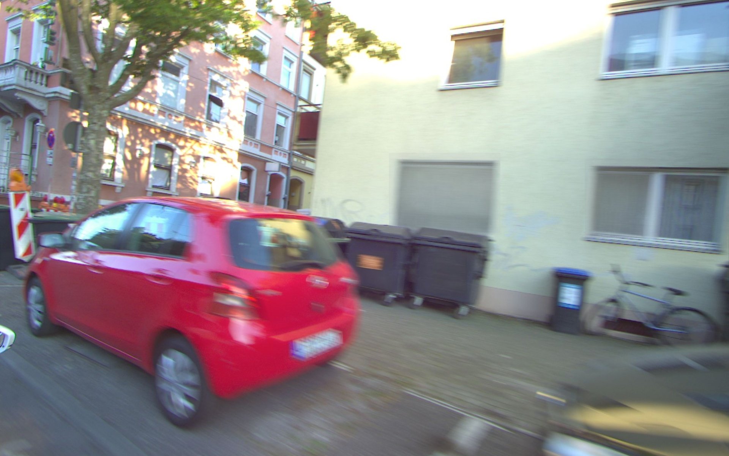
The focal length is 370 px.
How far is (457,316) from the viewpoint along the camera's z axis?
680 centimetres

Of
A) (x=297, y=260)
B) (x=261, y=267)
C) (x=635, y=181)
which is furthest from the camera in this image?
(x=635, y=181)

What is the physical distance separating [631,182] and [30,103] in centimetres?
1936

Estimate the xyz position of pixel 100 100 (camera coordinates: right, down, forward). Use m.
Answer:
(-4.77, -2.37, 6.72)

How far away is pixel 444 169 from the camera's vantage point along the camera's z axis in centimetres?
801

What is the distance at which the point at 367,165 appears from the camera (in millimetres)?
8728

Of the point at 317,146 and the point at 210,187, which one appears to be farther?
the point at 210,187

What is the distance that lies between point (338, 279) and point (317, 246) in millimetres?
338

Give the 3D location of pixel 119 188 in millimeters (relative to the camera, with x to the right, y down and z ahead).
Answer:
(-10679, -2075, 16187)

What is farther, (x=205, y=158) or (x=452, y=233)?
(x=205, y=158)

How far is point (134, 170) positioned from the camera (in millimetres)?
16731

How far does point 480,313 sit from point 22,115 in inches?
763

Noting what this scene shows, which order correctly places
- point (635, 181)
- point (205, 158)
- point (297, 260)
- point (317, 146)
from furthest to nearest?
point (205, 158), point (317, 146), point (635, 181), point (297, 260)

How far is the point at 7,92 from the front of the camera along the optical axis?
45.9 ft

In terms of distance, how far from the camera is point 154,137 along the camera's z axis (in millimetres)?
17323

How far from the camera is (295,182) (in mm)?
26919

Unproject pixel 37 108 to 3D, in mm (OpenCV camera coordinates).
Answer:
(-12576, -4784, 14320)

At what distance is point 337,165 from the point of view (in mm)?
9095

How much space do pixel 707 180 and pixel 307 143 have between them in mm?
8660

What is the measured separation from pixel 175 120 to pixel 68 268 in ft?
56.1

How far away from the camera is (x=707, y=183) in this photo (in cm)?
626

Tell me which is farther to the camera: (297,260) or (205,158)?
(205,158)

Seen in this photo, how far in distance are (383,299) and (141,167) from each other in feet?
48.3
